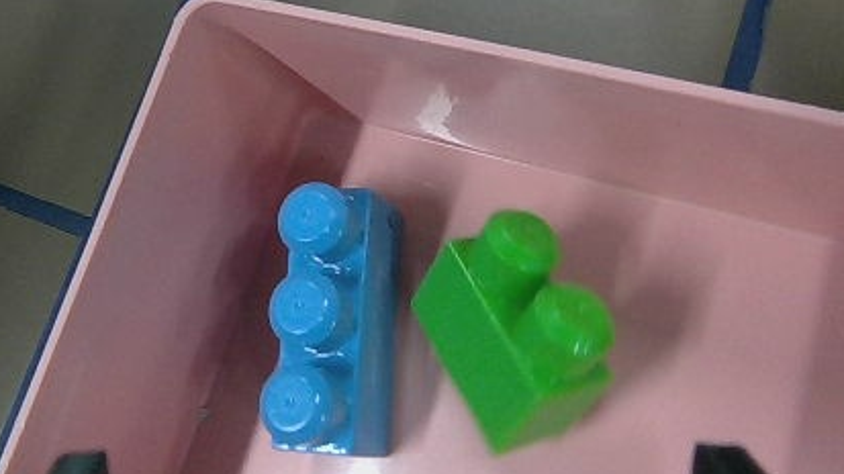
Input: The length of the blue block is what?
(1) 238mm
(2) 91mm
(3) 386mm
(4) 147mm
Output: (2)
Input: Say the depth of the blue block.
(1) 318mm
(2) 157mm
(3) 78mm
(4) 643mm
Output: (1)
